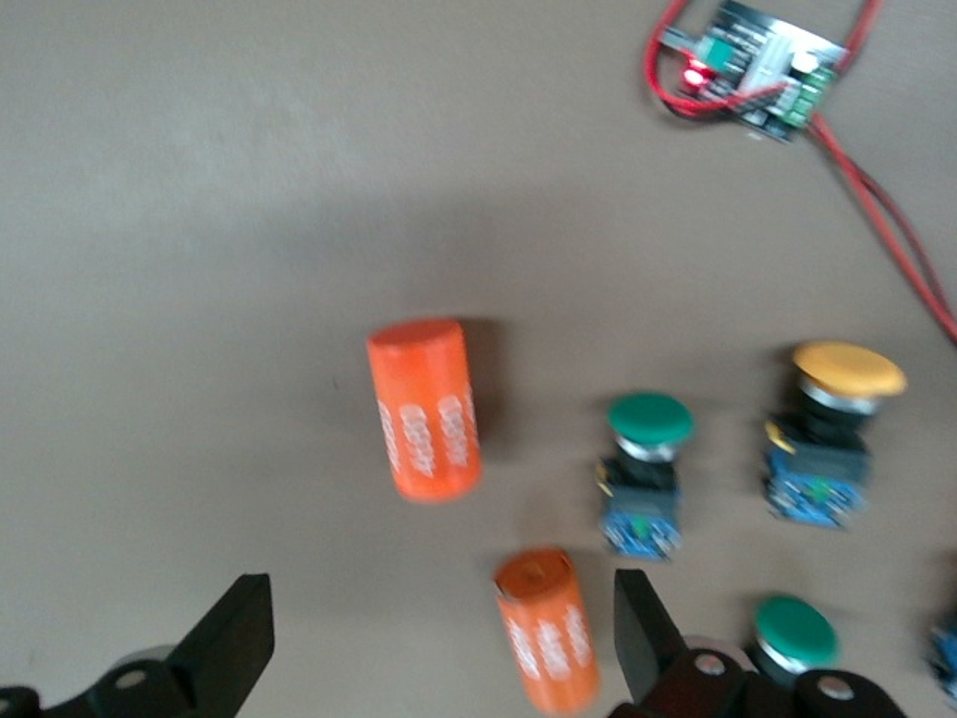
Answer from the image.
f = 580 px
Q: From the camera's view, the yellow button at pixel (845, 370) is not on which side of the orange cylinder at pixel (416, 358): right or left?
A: left
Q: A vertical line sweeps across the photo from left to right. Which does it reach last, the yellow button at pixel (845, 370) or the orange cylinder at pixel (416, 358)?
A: the yellow button
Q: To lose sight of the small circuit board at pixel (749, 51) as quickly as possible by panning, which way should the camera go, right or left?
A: left
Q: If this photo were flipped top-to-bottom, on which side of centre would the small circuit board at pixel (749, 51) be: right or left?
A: right
